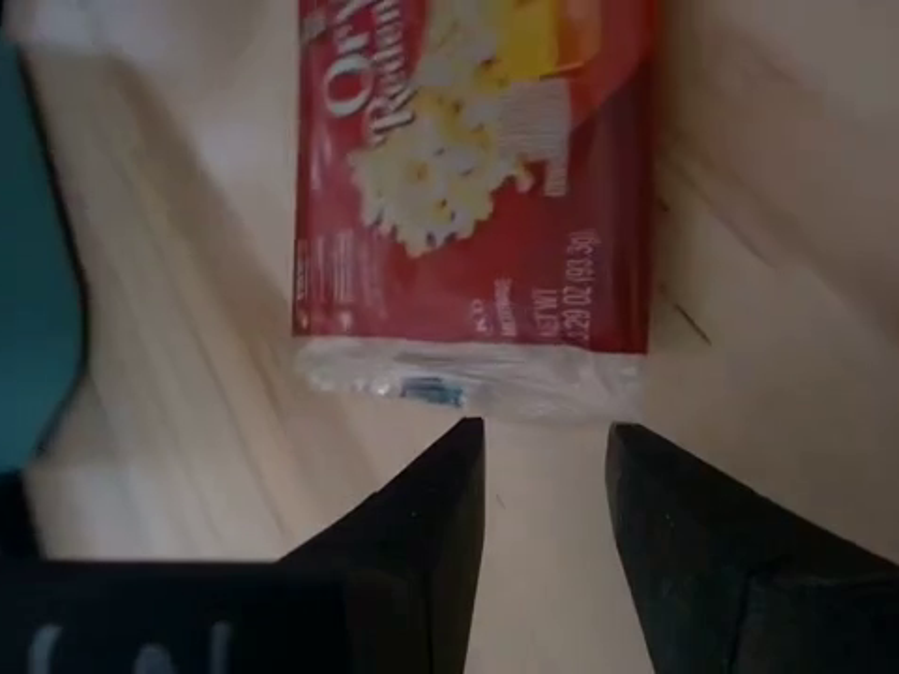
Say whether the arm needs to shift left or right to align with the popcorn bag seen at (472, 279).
left
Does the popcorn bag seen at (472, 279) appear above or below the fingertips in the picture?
above
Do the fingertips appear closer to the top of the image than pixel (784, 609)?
yes
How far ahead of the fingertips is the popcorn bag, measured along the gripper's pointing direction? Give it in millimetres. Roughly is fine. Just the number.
18
